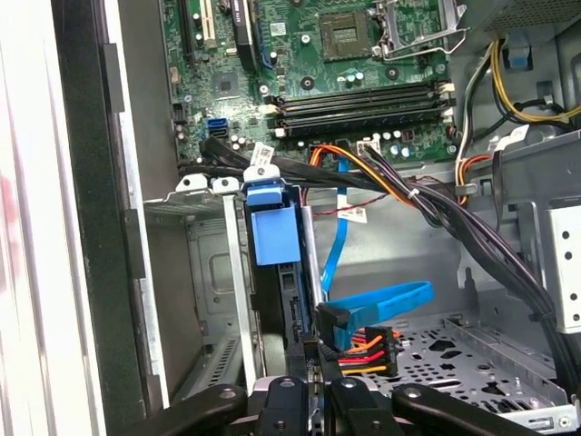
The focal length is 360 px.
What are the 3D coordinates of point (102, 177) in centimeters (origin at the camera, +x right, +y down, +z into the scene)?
(-8.2, -1.9, 15.7)

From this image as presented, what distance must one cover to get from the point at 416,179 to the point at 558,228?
0.492 ft

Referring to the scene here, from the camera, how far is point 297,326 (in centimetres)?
17.9

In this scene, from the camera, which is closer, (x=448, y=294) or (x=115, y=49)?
(x=115, y=49)

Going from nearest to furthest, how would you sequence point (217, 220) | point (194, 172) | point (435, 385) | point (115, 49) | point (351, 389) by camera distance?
1. point (351, 389)
2. point (115, 49)
3. point (435, 385)
4. point (194, 172)
5. point (217, 220)

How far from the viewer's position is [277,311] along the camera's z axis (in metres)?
0.178

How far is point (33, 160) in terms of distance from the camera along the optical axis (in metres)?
0.332

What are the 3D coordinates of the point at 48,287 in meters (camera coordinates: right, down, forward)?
(-0.223, 0.061, 0.331)

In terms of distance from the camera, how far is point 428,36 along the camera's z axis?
30.4cm

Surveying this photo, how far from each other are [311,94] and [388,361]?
229mm

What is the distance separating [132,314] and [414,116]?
10.13 inches

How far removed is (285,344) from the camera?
0.178 metres

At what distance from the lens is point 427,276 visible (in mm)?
332

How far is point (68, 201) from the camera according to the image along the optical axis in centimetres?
33.2

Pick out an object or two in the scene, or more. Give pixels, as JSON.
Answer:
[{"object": "flat blue cable", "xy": [381, 305]}]

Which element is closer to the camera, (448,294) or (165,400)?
(165,400)

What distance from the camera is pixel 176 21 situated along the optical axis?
0.313 m

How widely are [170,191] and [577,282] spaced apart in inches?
9.78
